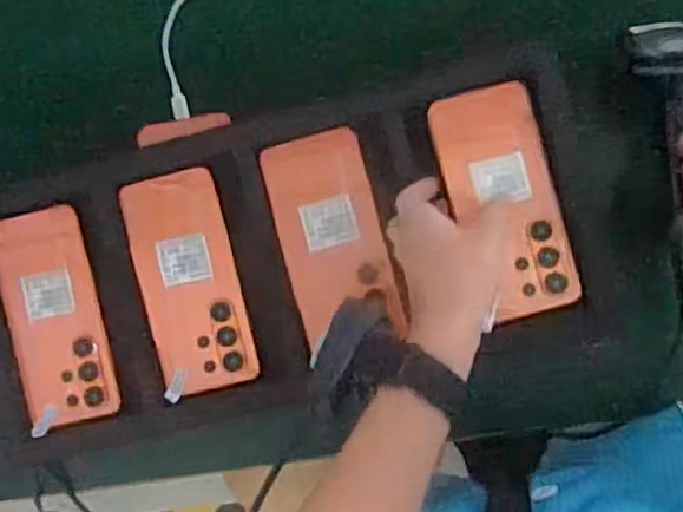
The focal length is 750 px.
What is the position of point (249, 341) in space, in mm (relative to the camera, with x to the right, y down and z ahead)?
(-71, 66, 582)

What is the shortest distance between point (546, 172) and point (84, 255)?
14.25 inches

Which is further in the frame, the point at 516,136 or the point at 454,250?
the point at 516,136

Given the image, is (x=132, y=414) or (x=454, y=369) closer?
(x=454, y=369)

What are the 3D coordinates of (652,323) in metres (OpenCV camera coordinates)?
(0.250, 0.054, 0.607)

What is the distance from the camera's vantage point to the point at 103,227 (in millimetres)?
590

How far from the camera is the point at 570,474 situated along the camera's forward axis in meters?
0.533

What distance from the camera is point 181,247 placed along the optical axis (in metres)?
0.583

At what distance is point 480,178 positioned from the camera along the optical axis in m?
0.562

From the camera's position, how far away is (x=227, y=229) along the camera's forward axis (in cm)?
58.2

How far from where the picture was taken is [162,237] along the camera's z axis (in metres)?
0.584

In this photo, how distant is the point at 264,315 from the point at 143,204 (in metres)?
0.128

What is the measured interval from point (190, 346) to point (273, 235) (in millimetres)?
107

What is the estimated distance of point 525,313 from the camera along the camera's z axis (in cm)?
55.9

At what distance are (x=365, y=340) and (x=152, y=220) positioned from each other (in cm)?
22.8

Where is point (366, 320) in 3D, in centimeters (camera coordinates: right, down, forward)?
(1.5, 3.8, 45.1)

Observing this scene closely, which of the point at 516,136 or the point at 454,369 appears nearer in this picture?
the point at 454,369

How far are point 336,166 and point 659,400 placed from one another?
0.315 m

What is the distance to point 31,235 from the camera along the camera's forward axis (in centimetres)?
59.8

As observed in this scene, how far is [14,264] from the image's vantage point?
1.967 ft

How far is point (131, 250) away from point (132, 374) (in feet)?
0.319
